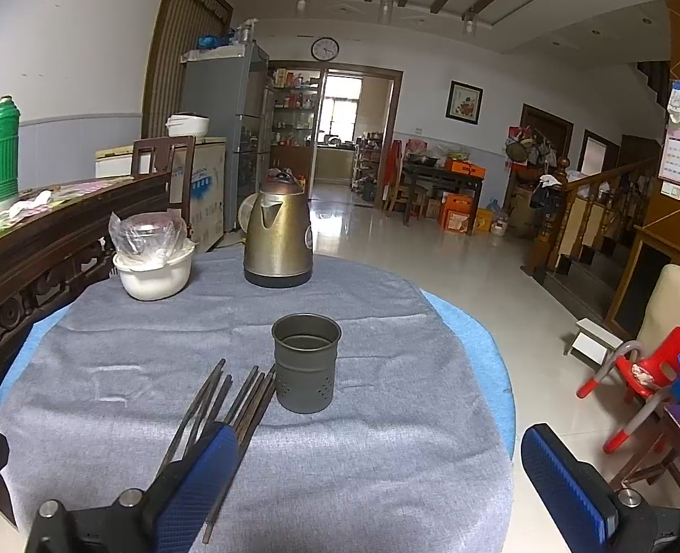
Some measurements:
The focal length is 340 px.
Report the depth value at the spot at pixel <402, 128>. I need it in metres. Roughly is fine. 4.3
Report the depth value at the spot at pixel <464, 258>. I need it in metres. Roughly is fine. 3.1
Report the depth value at the spot at pixel <137, 464>. I need it in metres. Roughly is fine. 0.3
Report the depth value at the spot at pixel <439, 253>. I need it in metres. Roughly is fine. 3.1
Report the depth value at the spot at pixel <124, 127>. I need it in metres. Roughly is fine. 1.9
Report the depth value at the spot at pixel <561, 186>. I need it in metres. Roughly is fine. 2.5
How far off is the spot at pixel <468, 73> from whoever took this picture? I need it in metres. Roughly is fine. 3.9
Give an estimate of the distance between the spot at pixel <468, 73> and the spot at pixel <402, 128>. I need it in metres. Roughly is fine. 1.3
